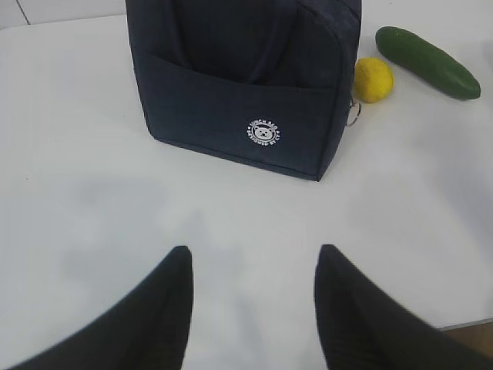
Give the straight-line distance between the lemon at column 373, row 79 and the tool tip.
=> 17 in
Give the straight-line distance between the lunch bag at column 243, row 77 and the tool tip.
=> 10 in
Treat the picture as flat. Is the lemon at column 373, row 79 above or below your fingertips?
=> above
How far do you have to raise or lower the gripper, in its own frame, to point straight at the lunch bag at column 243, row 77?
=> up: 1 in
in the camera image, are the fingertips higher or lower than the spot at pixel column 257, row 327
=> higher
